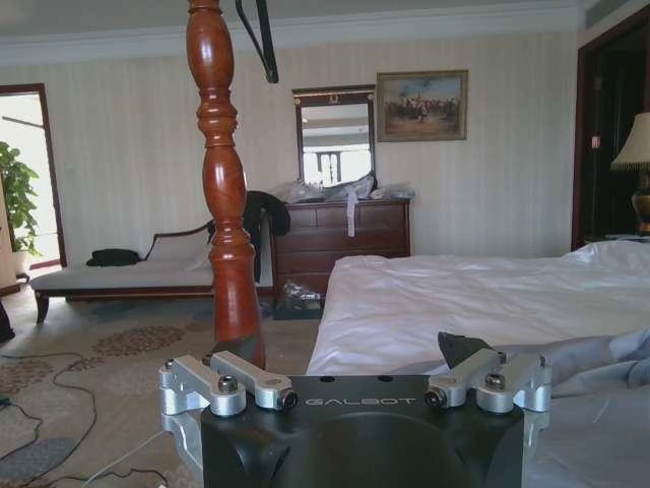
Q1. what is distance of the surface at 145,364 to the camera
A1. roughly 234cm

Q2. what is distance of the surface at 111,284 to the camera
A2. roughly 322cm

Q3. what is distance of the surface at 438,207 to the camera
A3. roughly 377cm

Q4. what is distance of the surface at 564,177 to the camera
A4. roughly 368cm

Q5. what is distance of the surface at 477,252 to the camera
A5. roughly 380cm

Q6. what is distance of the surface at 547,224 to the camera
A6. roughly 374cm

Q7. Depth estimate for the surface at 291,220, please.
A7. roughly 335cm

